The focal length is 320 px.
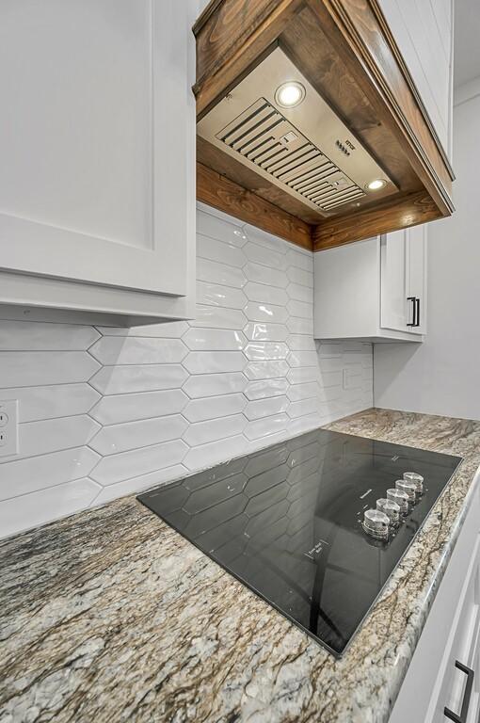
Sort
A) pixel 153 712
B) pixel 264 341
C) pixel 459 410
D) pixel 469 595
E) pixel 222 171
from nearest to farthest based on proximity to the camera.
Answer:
pixel 153 712 → pixel 469 595 → pixel 222 171 → pixel 264 341 → pixel 459 410

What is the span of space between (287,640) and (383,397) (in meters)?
1.87

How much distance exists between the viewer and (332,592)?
20.3 inches

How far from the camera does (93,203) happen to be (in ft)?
1.50

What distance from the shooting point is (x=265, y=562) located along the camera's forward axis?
60 centimetres

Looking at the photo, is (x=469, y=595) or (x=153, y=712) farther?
(x=469, y=595)

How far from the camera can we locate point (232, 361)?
1.15 metres

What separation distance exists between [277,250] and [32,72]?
104 cm

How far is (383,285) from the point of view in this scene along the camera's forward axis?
1350mm

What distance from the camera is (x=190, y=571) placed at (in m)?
0.58

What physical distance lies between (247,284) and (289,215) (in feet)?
1.39

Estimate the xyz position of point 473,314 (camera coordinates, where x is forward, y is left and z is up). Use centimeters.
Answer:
(173, -128, 26)

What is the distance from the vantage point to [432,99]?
1.01 m

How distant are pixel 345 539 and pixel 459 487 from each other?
46cm

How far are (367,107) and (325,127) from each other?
0.11 meters

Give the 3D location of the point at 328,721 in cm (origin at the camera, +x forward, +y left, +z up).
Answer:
(33, -9, -37)

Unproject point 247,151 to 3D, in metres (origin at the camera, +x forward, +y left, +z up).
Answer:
(0.90, -0.02, 0.60)

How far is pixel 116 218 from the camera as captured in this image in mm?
483

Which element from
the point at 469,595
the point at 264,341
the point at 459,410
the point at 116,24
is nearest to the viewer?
the point at 116,24

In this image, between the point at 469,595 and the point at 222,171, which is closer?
the point at 469,595

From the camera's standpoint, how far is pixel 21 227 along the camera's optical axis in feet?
1.28

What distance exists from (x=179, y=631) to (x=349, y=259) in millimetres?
1406

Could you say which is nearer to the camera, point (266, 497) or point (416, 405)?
point (266, 497)
